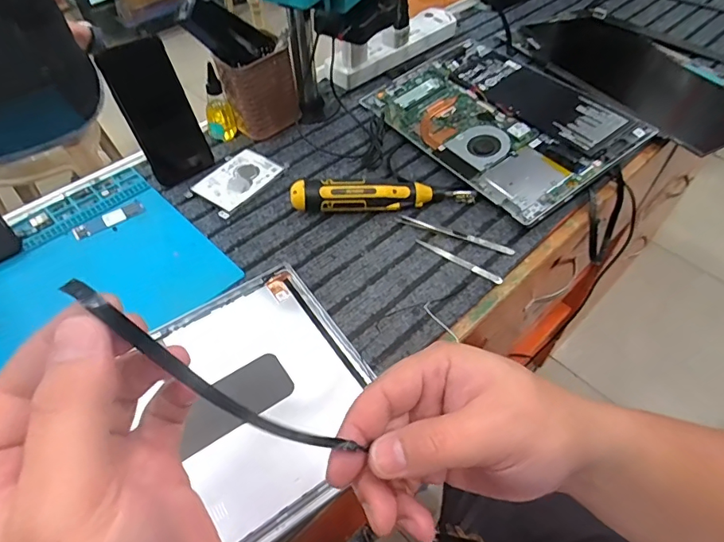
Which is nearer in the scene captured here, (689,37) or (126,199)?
(126,199)

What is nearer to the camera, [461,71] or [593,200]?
[593,200]

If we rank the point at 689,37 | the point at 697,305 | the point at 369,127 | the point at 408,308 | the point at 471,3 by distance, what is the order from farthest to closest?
the point at 697,305
the point at 471,3
the point at 689,37
the point at 369,127
the point at 408,308

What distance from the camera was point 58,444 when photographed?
0.469ft

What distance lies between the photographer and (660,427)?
277 mm

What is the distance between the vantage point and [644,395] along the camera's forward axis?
1.19 meters

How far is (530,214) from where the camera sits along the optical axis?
52.8cm

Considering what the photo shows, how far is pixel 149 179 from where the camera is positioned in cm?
59.2

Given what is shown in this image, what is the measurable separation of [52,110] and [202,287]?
91.9 cm

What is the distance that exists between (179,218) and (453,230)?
12.41 inches

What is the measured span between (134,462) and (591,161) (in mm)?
550

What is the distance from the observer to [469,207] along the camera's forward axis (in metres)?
0.57

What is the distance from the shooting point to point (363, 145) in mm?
638

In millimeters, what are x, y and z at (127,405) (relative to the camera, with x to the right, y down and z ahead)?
(-107, 62, 218)

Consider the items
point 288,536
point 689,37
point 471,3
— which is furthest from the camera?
point 471,3

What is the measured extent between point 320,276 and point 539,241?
0.817 ft

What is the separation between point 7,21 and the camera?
0.93 metres

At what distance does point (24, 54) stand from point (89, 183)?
2.018 ft

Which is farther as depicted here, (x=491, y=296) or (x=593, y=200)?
(x=593, y=200)

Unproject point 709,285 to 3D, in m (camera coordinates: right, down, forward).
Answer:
(1.055, 0.045, 1.442)

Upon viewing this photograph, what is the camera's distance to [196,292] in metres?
0.49

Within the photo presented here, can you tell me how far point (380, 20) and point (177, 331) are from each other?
430 millimetres

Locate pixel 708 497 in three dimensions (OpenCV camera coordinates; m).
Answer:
(0.204, 0.134, 0.279)
